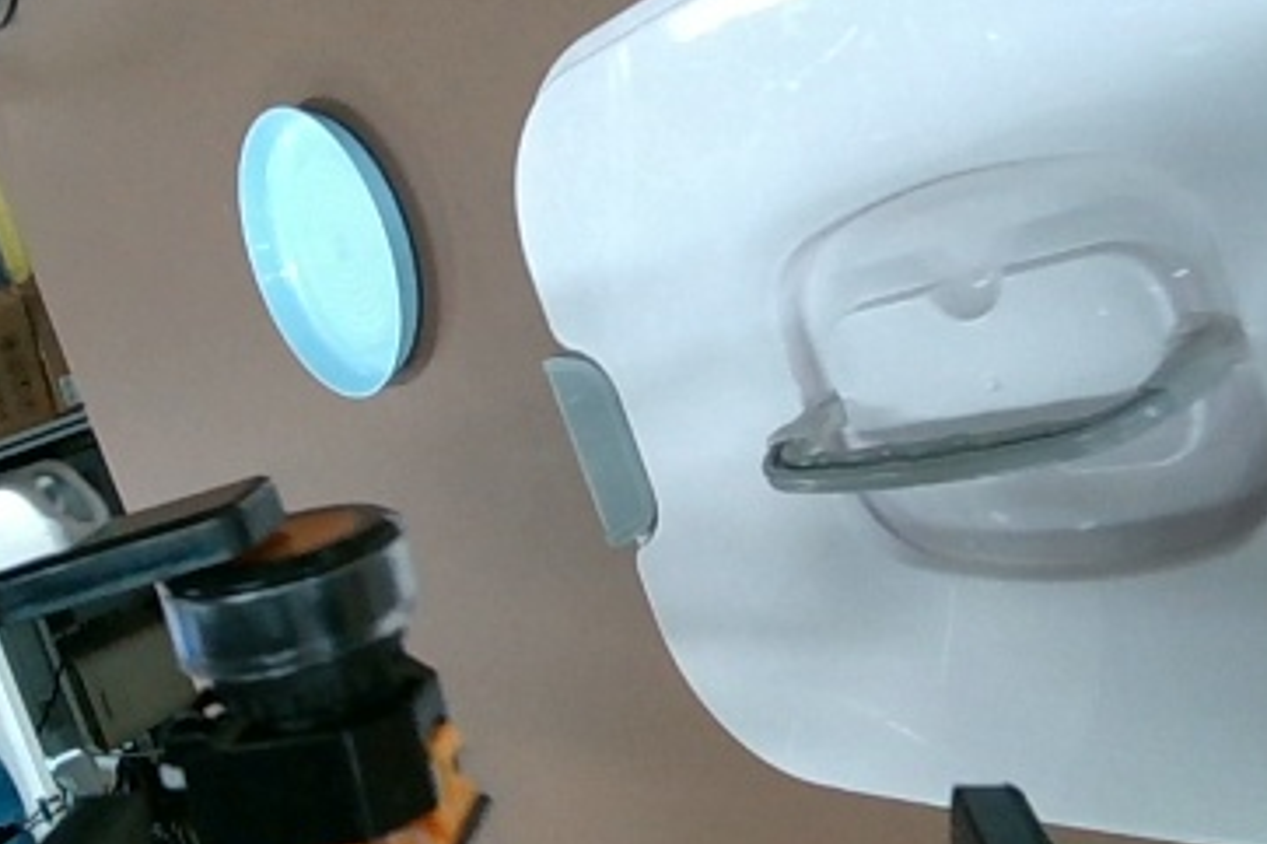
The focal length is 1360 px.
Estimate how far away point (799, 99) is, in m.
0.337
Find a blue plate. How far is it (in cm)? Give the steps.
Location: (327, 229)
Edges: (284, 109), (378, 392)
Apparent span = sqrt((378 - 284)^2 + (392 - 109)^2) = 298 px
Physical span: about 18.4 cm
Distance from the camera = focal length * physical span / apparent span = 1360 * 18.4 / 298 = 84.0 cm
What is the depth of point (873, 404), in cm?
35.6
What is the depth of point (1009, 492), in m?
0.332
